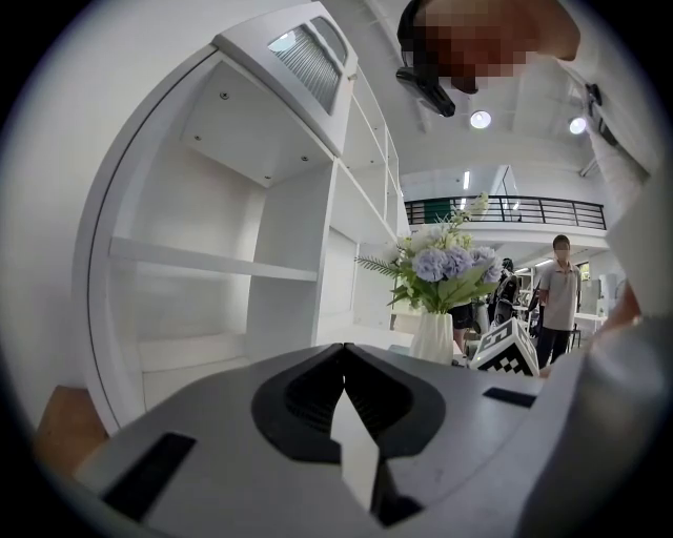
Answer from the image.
From this vantage point, how far off is point (x=445, y=149)? Measure in inches. No need to be exact. Leave out the unit.
=> 123
From the camera's point of view, is point (x=367, y=330) or point (x=378, y=166) farther away?
=> point (x=367, y=330)
In this picture, how far from the camera is point (x=286, y=333)? Measure in inches. No need to be exact. Leave out the unit.
=> 11
Can you tell me which is farther away, point (x=230, y=173) or point (x=346, y=337)?
=> point (x=346, y=337)
Let me know the depth of point (x=235, y=186). Measure in inches. No need to be exact. Leave out the unit.
=> 15
